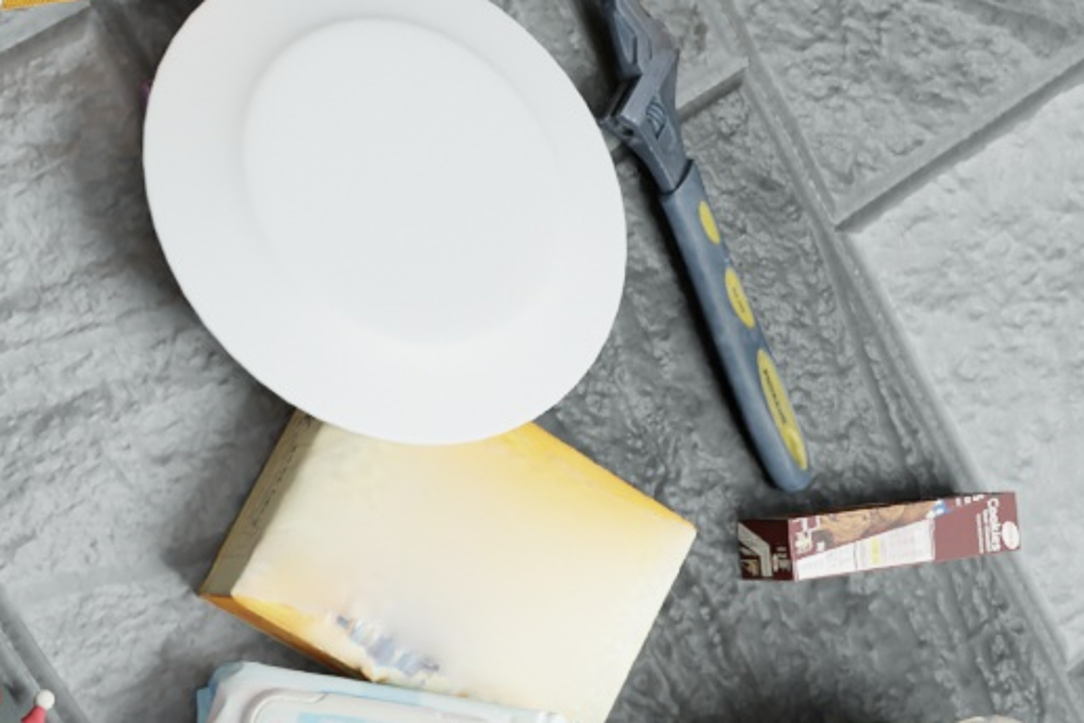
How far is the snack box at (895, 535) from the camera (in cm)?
101.9
